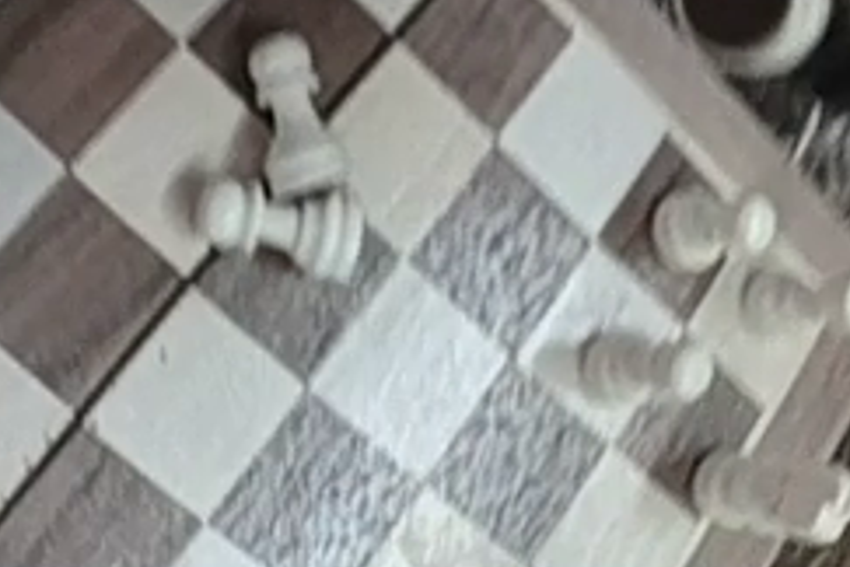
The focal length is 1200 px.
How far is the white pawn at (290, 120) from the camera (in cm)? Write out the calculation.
True span ≈ 2.9 cm
Edges: (265, 41), (314, 194)
Span in the image = √((314 − 265)² + (194 − 41)²) = 161 px
Depth = focal length × true span ÷ span in the image = 1200 × 2.9 ÷ 161 = 21.6 cm
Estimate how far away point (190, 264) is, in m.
0.203
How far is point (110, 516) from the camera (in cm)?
18.9
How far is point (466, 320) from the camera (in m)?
0.228
